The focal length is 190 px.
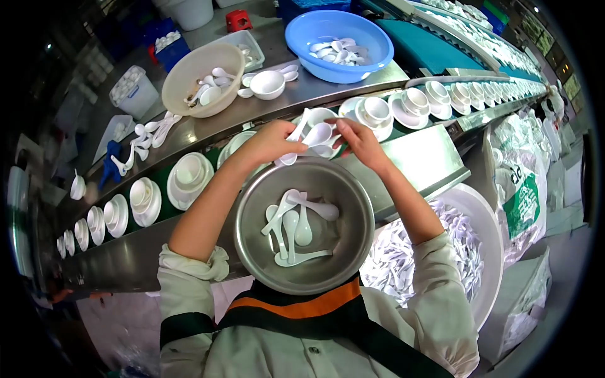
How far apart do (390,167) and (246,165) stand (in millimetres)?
238

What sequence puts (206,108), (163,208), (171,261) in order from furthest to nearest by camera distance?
(163,208)
(206,108)
(171,261)

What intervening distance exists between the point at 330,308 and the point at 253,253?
8.26 inches

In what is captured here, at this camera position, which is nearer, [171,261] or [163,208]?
[171,261]

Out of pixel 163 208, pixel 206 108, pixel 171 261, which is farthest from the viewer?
pixel 163 208

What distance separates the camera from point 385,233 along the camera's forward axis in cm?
73.0

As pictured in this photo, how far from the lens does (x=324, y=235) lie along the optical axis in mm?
399

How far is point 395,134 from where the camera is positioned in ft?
1.70

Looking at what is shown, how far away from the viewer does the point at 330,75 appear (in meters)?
0.53

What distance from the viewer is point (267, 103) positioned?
55.9 cm

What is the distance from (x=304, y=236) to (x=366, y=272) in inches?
20.47

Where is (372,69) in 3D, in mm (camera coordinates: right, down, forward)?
(200, -304, 449)

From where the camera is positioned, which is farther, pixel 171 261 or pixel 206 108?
pixel 206 108

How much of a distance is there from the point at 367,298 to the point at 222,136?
1.771 ft

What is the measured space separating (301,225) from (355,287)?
191 millimetres

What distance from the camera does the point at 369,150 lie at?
322 mm

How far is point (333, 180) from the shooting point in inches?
16.74

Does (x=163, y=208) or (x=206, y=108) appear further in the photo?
(x=163, y=208)

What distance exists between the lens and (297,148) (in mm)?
319

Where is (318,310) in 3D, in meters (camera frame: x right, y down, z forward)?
(0.025, 0.187, 0.228)

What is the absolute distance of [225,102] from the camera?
18.61 inches

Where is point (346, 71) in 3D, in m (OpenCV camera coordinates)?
(0.124, -0.291, 0.459)

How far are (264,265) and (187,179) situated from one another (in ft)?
1.03
